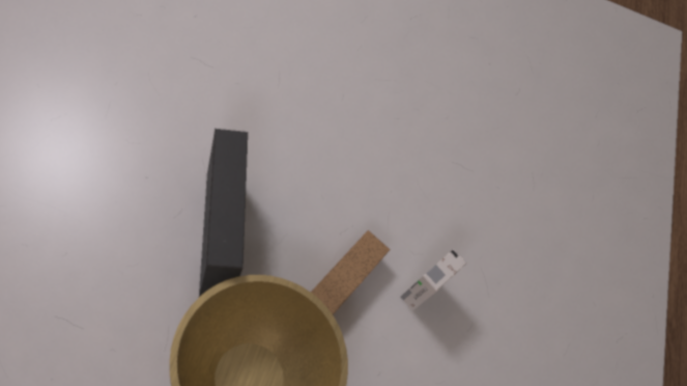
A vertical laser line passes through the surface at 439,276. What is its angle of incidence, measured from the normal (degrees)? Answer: 0 deg
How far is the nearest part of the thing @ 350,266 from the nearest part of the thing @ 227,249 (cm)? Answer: 4.9 cm
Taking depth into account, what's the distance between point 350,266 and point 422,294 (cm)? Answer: 5.5 cm
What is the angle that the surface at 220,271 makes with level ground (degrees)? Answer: 89 deg
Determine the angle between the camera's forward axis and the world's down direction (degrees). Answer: 30 deg
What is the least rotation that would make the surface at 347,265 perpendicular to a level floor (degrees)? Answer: 90 deg
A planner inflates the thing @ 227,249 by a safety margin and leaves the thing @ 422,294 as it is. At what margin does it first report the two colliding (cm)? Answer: 12.9 cm
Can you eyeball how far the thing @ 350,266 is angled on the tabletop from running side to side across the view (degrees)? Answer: 51 deg
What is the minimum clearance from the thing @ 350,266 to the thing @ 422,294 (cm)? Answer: 2.9 cm
